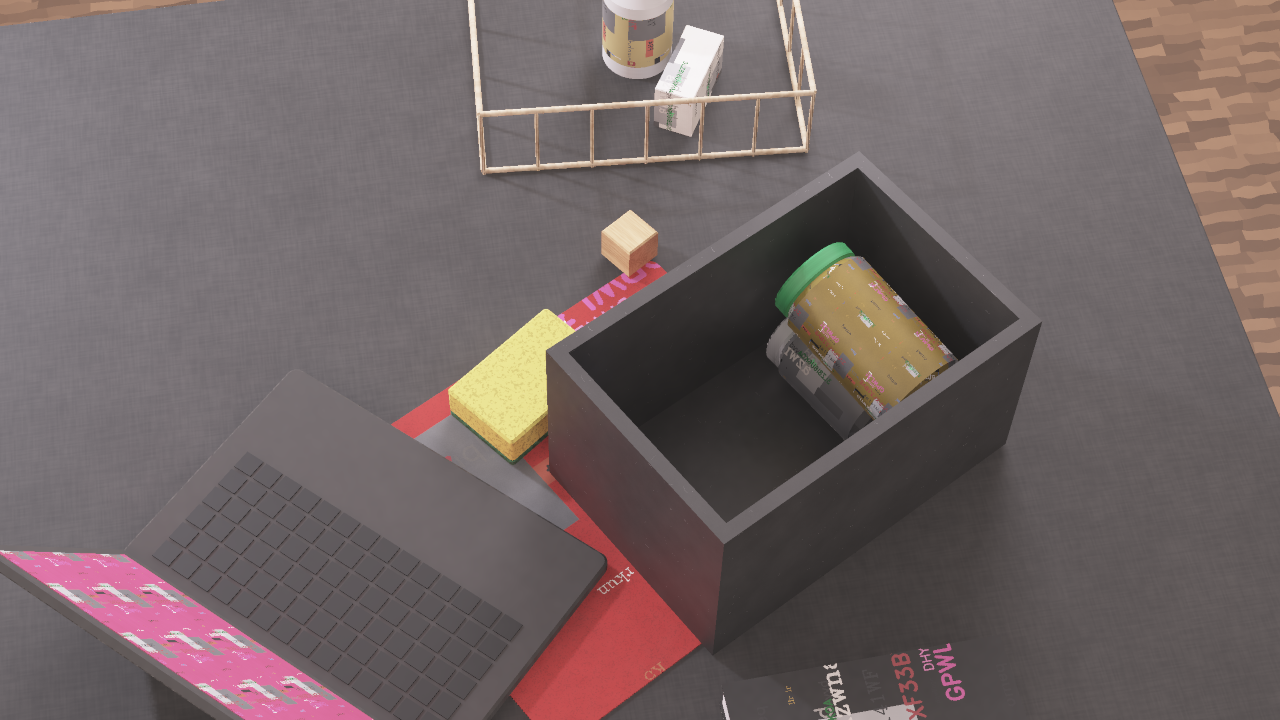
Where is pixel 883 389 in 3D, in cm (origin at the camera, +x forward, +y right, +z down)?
(159.4, 17.9, 2.2)

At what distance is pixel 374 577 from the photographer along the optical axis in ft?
5.333

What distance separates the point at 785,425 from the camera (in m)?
1.718

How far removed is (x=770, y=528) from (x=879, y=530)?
182 mm

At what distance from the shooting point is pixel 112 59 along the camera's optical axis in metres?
1.924

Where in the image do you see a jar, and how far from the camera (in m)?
[861, 329], 1.600 m

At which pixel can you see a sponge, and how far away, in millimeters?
[510,390], 1694 millimeters

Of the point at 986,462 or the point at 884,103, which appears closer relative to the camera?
the point at 986,462

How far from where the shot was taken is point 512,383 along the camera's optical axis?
5.571 ft

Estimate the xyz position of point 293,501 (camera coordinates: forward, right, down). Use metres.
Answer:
(1.661, -0.265, 0.108)

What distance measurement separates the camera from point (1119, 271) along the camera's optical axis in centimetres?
181.4

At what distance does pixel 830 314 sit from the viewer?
160.8 cm

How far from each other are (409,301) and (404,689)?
0.356 meters

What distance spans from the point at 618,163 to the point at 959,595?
1.596 feet

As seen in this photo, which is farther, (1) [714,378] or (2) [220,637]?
(1) [714,378]

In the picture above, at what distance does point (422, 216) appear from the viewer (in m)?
1.833

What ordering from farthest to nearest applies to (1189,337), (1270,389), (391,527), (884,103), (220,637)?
(1270,389)
(884,103)
(1189,337)
(391,527)
(220,637)

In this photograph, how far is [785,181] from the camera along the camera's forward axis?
73.27 inches

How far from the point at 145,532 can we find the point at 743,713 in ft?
1.554
